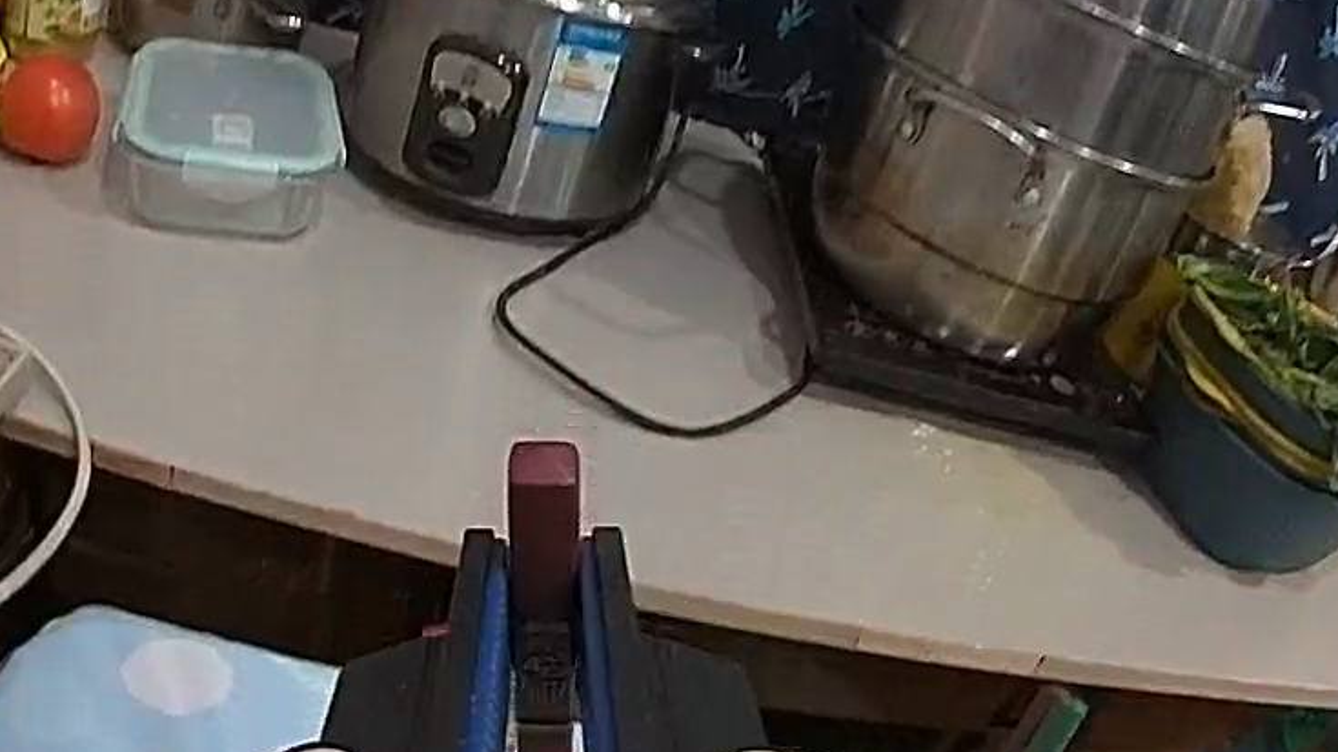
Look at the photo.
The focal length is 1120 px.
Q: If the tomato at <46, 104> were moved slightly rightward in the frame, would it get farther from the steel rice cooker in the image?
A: no
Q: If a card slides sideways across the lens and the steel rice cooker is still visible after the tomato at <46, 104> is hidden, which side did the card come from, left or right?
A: left
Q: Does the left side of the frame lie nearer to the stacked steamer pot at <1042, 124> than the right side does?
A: no
